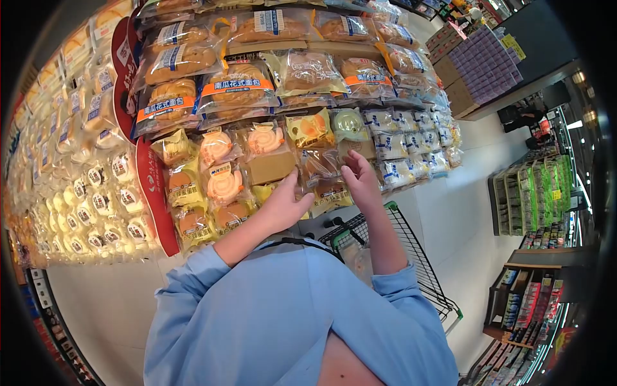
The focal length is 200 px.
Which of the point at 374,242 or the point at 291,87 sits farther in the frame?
the point at 374,242

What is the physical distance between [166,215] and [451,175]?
8.436 feet

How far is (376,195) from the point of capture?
1.344 feet

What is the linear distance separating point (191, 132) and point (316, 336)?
0.484m

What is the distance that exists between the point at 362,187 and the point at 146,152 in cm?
48.5

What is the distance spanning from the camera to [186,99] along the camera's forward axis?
29.5 centimetres

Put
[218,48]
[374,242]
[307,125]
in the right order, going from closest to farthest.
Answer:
[218,48], [374,242], [307,125]

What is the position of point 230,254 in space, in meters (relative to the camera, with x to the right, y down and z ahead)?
(-0.134, 0.115, 0.321)

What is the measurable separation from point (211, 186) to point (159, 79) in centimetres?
26.6

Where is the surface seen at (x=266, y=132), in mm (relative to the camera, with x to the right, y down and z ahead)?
(-92, -132, 442)

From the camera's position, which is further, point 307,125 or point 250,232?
point 307,125

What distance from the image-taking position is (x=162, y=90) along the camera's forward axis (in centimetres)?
28.6

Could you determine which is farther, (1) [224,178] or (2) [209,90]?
(1) [224,178]

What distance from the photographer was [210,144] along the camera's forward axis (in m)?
0.409

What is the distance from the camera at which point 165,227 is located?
0.363 meters

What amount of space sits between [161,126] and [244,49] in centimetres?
23.9

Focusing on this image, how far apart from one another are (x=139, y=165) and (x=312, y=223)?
133.7cm

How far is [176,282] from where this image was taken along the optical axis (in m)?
0.271

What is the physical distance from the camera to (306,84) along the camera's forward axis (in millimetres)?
351

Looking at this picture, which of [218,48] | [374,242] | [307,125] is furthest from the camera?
[307,125]

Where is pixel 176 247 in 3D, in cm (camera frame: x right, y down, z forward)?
(-31.4, 14.1, 38.8)

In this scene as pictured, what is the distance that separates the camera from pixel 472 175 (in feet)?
6.450

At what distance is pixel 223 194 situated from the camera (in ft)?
1.327
